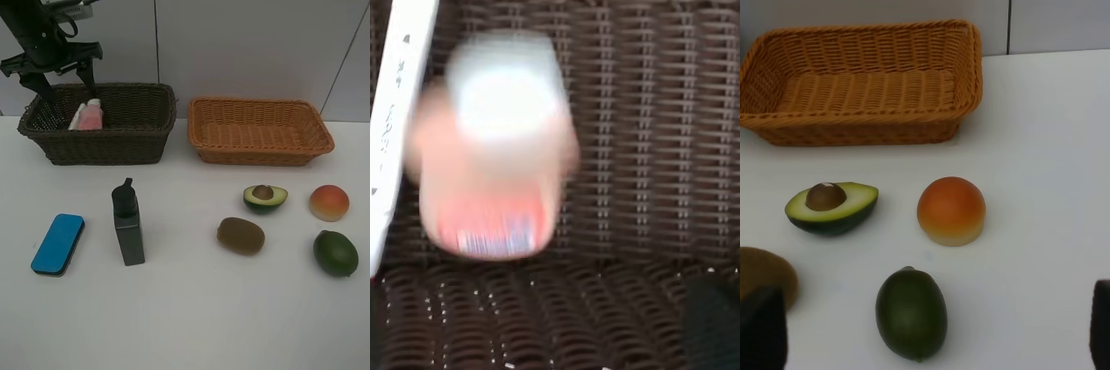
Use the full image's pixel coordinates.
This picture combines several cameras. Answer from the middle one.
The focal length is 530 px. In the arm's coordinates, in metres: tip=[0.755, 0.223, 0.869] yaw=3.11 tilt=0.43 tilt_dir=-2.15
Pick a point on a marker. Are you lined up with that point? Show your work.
Marker: at (396, 115)
Going straight down, the gripper lands at: (466, 224)
Gap right in the image ≈ -0.027 m
Gap up in the image ≈ 0.046 m
Image right, in the arm's axes = (cos(yaw), sin(yaw)) = (cos(3.11), sin(3.11)) = (-1.000, 0.032)
Image up, in the arm's axes = (-sin(yaw), cos(yaw)) = (-0.032, -1.000)
Move = gap right × image right + gap up × image up = -0.027 × (-1.000, 0.032) + 0.046 × (-0.032, -1.000) = (0.026, -0.047) m
Goal = tip + move = (0.755, 0.223) + (0.026, -0.047) = (0.781, 0.176) m
Length of the move = √(0.026² + (-0.047)²) = 0.054 m
Lined up (within 0.02 m)? 0.054 ≥ 0.02, so no
